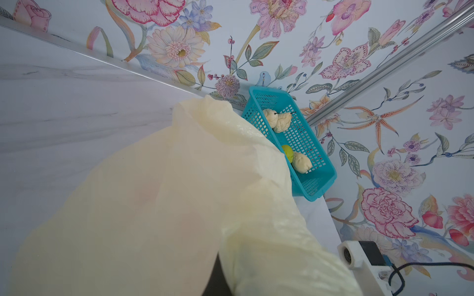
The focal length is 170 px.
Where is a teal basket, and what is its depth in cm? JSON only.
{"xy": [267, 98], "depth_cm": 59.2}
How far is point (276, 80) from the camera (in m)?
0.599
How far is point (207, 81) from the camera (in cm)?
52.9
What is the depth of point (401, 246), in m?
0.523
